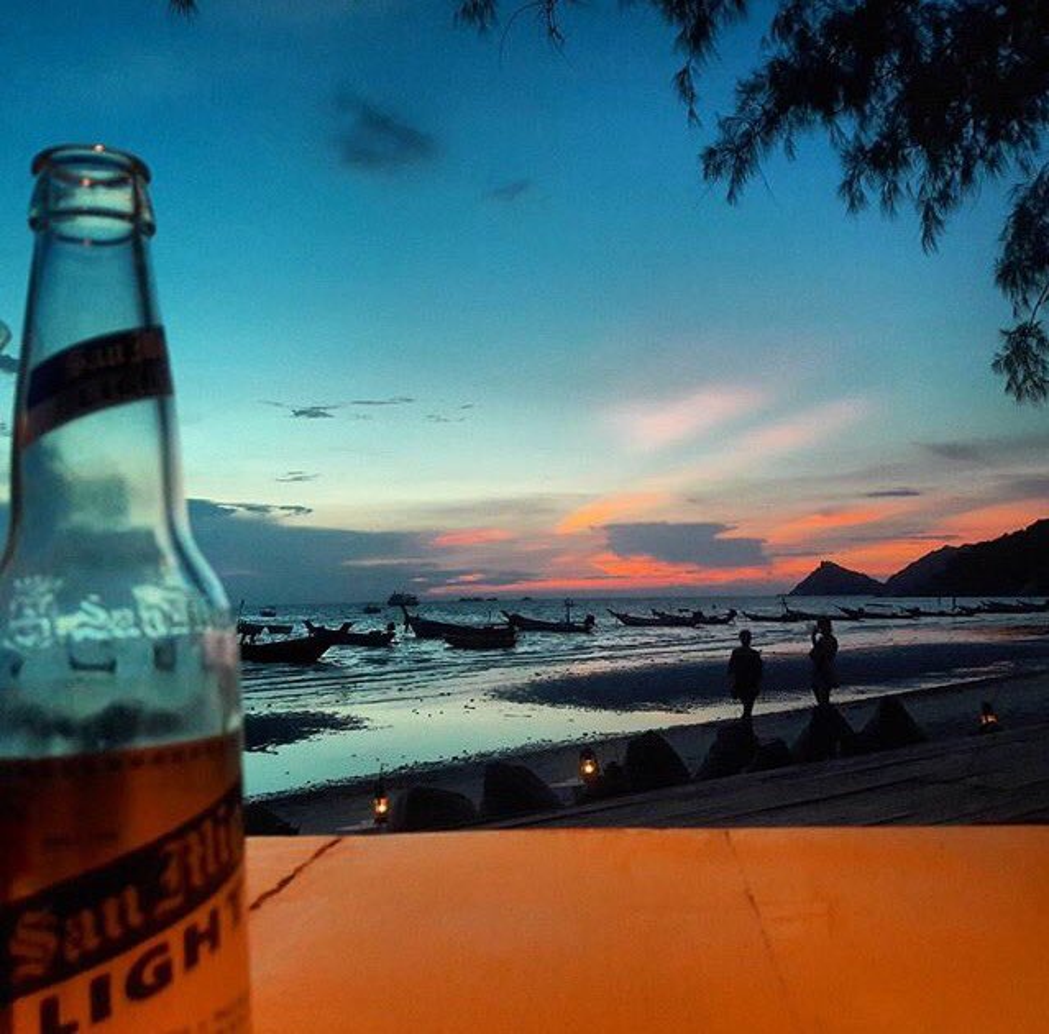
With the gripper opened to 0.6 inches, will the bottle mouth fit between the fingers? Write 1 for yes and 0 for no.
0

